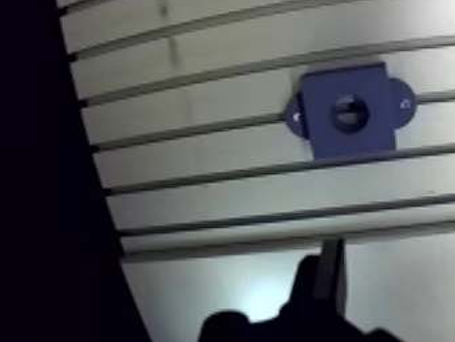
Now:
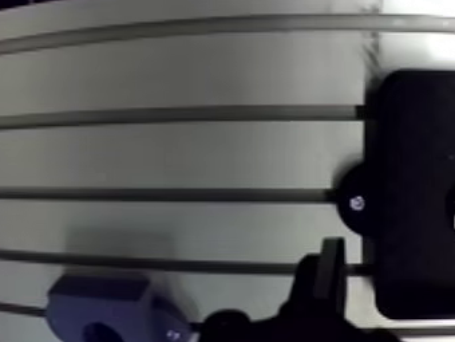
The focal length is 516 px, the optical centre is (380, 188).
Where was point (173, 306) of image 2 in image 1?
[403, 81]
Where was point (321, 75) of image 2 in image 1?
out of view
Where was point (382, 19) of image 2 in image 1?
out of view
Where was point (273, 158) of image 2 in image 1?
out of view
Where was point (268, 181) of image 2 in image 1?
out of view
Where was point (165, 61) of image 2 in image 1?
out of view
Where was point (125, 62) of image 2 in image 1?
out of view
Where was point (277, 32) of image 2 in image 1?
out of view
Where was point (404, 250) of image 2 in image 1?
out of view
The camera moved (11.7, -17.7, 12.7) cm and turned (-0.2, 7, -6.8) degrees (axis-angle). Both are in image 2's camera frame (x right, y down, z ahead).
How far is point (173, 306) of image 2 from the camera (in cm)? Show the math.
In image 1: (403, 81)
Lens distortion: too large to triangulate
Depth by eye: about 32.4 cm
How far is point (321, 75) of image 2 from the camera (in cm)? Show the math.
In image 1: out of view, so can't triangulate
Depth by eye: about 27.3 cm
